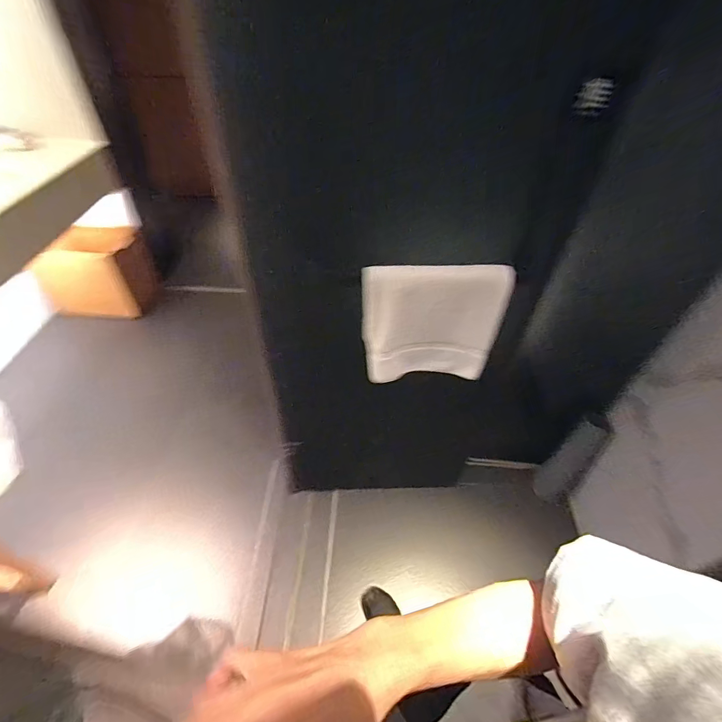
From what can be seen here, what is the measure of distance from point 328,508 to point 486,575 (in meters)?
0.568

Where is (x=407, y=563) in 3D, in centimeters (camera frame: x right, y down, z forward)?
(15.5, 67.0, 128.6)

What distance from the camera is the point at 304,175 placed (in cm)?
84.7

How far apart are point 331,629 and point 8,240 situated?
2.000 meters

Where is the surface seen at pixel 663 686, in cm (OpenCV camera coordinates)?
(13.7, 14.7, 17.6)

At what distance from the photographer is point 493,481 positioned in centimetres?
118.3

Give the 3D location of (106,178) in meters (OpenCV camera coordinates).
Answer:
(-1.299, -0.931, 1.985)

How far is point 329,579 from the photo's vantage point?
1.308 metres

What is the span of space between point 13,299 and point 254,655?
1.951 meters

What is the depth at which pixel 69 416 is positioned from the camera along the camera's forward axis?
1.630m

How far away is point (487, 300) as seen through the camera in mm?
767

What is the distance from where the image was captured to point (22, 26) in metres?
1.682

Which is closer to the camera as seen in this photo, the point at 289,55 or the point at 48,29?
the point at 289,55

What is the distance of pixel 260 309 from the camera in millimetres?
1057

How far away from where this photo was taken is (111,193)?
204.9 cm

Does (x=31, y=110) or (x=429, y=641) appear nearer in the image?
(x=429, y=641)

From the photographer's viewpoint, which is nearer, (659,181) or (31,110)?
(659,181)

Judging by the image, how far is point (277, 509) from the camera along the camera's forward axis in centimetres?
143.2

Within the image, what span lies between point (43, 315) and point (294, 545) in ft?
5.048

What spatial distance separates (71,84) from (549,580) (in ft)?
8.652

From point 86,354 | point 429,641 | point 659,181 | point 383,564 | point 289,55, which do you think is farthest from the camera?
point 86,354

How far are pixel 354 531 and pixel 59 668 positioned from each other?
1.176 m

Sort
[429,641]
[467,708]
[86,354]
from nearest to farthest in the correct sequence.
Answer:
[429,641] → [467,708] → [86,354]
